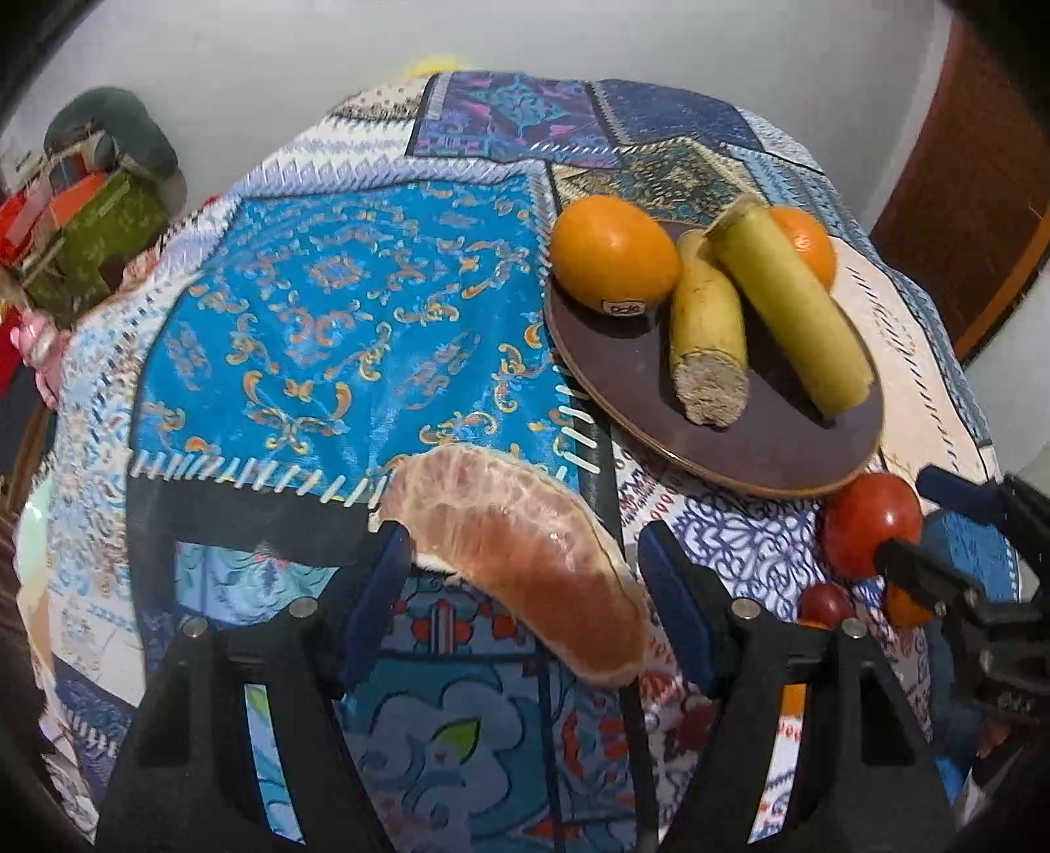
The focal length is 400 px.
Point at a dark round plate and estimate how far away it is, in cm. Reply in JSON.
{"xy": [775, 434], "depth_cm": 15.9}
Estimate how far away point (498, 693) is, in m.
0.111
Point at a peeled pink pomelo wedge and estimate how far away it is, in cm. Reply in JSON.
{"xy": [525, 558], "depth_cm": 12.1}
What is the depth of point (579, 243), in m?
0.161
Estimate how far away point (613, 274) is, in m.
0.160
